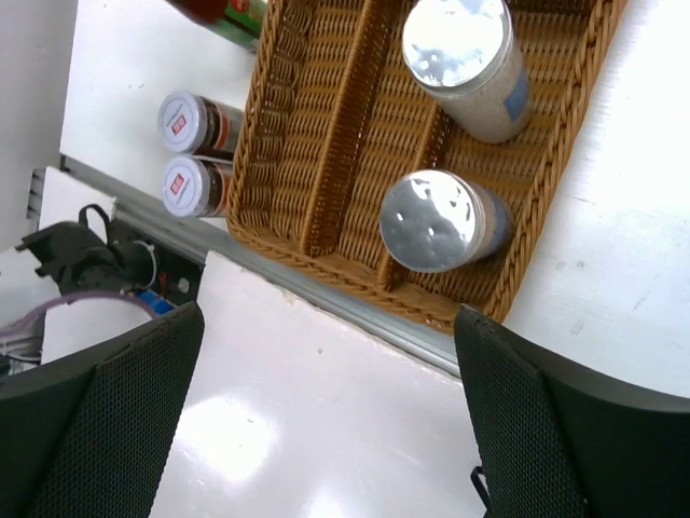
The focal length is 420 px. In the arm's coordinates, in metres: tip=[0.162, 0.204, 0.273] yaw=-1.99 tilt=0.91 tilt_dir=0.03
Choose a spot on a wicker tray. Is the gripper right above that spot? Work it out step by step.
Wicker tray: at (341, 121)
Spot straight below the gripper: (481, 261)
Gap right in the picture ≈ -0.117 m
Gap up in the picture ≈ 0.123 m
Picture right, in the arm's axes = (cos(yaw), sin(yaw)) = (cos(-1.99), sin(-1.99)) = (-0.407, -0.913)
Picture up, in the arm's axes = (-sin(yaw), cos(yaw)) = (0.913, -0.407)
Move = gap right × picture right + gap up × picture up = -0.117 × (-0.407, -0.913) + 0.123 × (0.913, -0.407) = (0.160, 0.057) m
Goal = tip + move = (0.162, 0.204) + (0.160, 0.057) = (0.322, 0.261) m
Length of the move = √(0.160² + 0.057²) = 0.170 m
Lined up (within 0.02 m)? 0.170 ≥ 0.02, so no
